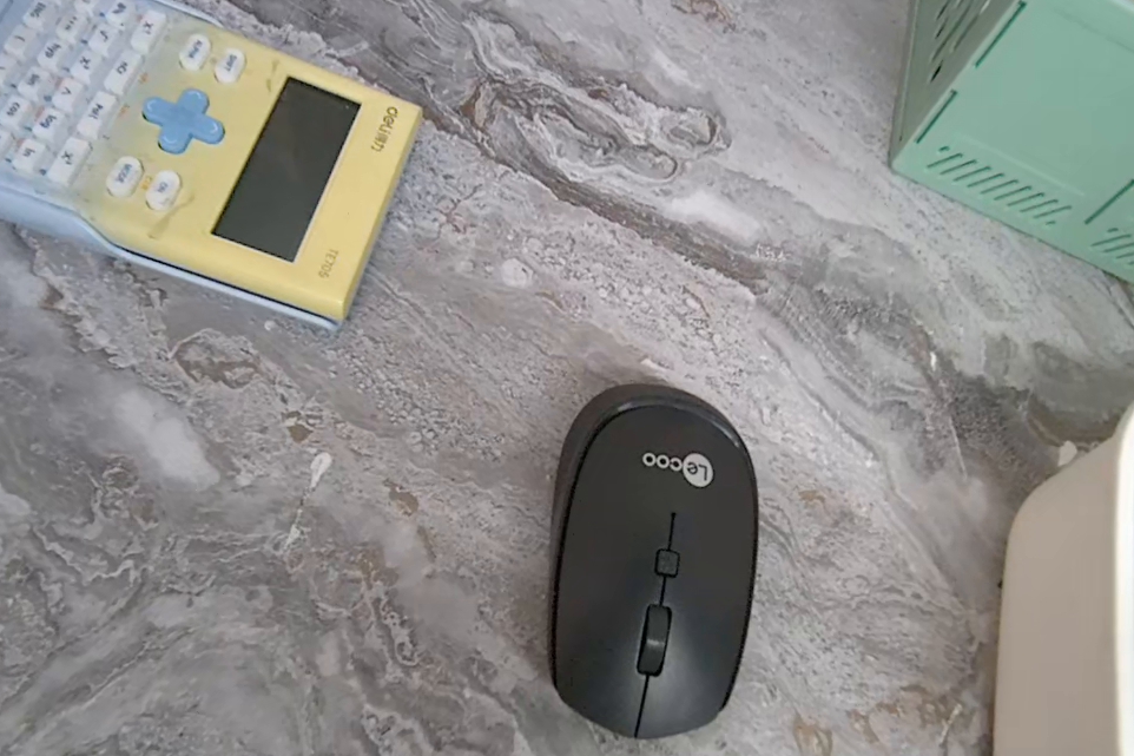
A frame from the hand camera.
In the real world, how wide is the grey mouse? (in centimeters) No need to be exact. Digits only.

6

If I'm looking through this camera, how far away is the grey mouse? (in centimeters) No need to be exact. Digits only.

22

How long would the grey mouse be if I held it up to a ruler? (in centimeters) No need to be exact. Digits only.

9

